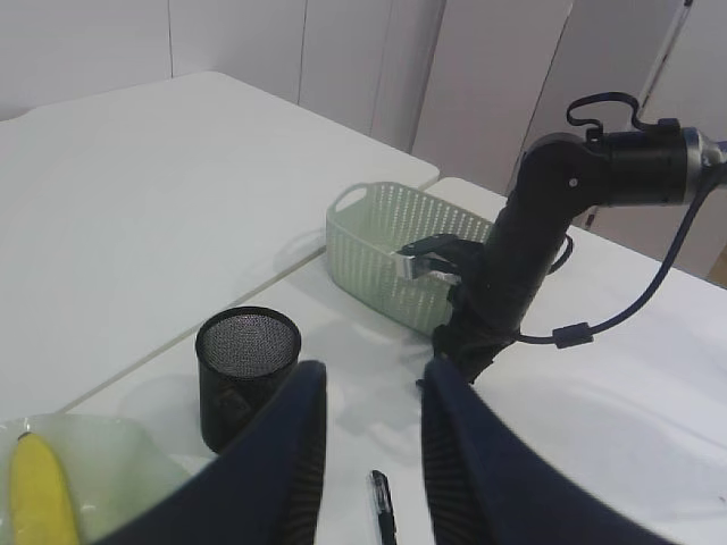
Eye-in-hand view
Question: What's the camera depth reading for the holder located at (247, 368) in mm? A rough figure will do. Don't guess: give 'NOT_FOUND' if it isn't shown.
Answer: 458mm

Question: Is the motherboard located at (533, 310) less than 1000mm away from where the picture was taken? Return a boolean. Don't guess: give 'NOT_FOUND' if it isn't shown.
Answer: NOT_FOUND

